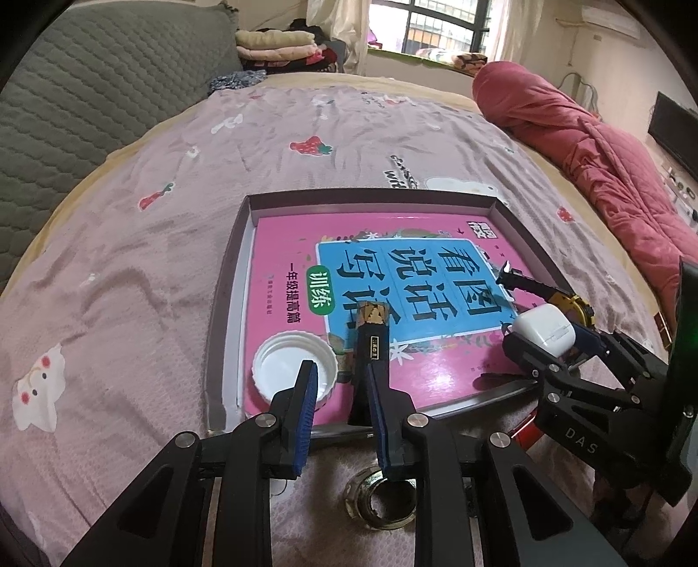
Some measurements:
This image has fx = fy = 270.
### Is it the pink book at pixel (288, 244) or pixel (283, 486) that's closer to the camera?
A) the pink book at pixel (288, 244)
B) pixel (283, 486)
B

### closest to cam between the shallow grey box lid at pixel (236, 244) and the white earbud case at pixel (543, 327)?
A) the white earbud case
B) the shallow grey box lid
A

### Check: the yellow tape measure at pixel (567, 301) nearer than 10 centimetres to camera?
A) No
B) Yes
A

